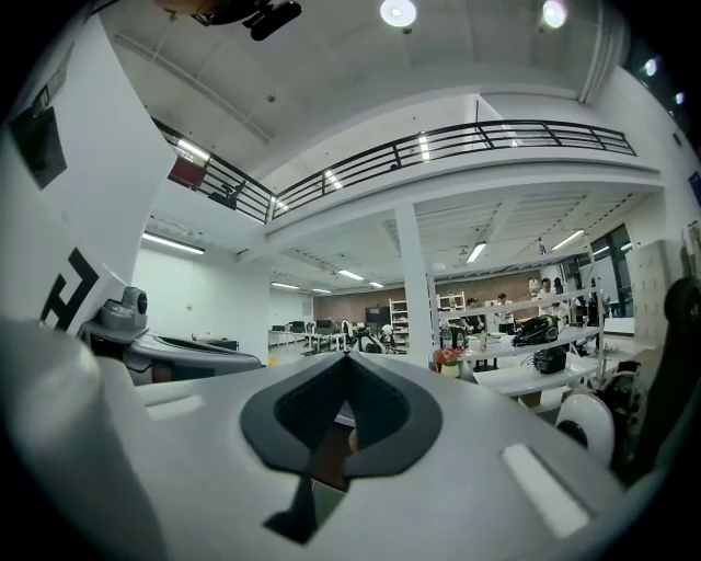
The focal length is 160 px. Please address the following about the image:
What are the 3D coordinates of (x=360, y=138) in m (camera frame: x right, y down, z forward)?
(0.305, -3.781, 3.727)

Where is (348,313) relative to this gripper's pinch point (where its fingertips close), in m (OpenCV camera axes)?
(-0.022, 1.197, 5.455)

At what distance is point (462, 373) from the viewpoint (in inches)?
33.95

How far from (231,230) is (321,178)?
1.74 meters

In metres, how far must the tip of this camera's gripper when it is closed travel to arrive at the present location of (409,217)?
1.73

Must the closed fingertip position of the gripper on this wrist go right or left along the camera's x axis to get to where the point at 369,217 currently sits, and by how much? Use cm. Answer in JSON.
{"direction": "right", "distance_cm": 23.9}

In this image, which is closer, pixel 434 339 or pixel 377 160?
pixel 434 339

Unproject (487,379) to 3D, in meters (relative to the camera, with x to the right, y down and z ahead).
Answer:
(1.517, 1.124, 1.327)

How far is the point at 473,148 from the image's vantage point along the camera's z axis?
4.991 feet

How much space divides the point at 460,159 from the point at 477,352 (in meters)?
1.90

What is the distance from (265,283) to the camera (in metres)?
3.93

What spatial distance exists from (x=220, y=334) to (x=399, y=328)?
16.787 ft

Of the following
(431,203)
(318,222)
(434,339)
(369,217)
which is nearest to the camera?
(434,339)

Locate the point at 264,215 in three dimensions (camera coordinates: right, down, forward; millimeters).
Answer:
(-1674, -1221, 2935)

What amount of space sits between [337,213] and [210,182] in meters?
2.36

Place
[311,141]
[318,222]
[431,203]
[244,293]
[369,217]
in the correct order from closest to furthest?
[431,203]
[369,217]
[318,222]
[311,141]
[244,293]

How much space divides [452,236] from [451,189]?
5.572 feet

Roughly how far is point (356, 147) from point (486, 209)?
12.709 ft

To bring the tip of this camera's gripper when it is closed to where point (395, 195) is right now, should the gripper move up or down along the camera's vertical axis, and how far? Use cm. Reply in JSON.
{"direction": "up", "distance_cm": 95.2}

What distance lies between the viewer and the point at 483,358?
44.77 inches

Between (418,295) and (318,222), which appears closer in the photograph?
(418,295)

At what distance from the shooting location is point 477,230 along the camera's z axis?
2.55 meters

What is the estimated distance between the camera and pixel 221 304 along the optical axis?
2.84 meters

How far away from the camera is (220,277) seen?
9.514 ft

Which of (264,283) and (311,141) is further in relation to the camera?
(264,283)

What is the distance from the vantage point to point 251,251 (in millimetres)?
3047

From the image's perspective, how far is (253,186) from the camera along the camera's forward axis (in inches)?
117.14
